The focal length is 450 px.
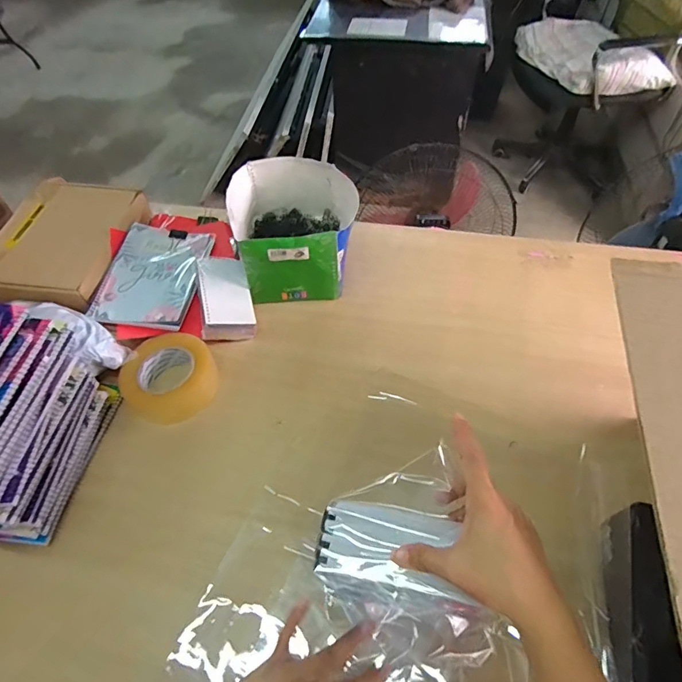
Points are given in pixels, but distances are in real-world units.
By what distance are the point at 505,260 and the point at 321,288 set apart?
360 millimetres

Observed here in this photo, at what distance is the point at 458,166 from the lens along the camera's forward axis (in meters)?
1.069

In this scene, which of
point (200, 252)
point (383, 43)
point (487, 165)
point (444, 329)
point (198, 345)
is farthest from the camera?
point (383, 43)

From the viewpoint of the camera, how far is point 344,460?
635 millimetres

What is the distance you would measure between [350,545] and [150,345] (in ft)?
1.509

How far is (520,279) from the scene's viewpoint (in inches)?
32.78

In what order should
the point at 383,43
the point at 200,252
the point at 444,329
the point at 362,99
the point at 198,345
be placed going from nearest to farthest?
1. the point at 198,345
2. the point at 444,329
3. the point at 200,252
4. the point at 383,43
5. the point at 362,99

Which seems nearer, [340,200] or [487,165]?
[340,200]

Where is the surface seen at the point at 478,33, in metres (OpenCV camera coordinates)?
(0.590, -1.319, 1.922)

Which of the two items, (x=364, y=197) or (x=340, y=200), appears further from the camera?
(x=364, y=197)

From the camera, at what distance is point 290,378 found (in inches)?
28.03

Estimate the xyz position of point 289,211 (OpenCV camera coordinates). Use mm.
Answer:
(-106, -268, 926)

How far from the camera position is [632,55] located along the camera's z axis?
7.095 ft

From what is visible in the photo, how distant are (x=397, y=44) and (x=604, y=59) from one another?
1.043 metres

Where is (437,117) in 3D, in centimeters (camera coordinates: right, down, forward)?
(45.5, -105.1, 210.6)

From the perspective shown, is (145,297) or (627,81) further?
(627,81)

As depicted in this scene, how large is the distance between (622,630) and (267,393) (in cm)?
51.7

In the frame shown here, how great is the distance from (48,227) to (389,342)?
0.683 m

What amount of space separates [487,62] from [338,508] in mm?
2147

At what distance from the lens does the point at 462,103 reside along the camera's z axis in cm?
206.5

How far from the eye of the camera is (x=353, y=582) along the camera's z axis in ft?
1.228

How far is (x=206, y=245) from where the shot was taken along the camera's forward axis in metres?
0.855

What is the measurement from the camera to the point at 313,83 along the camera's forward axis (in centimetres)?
247.4
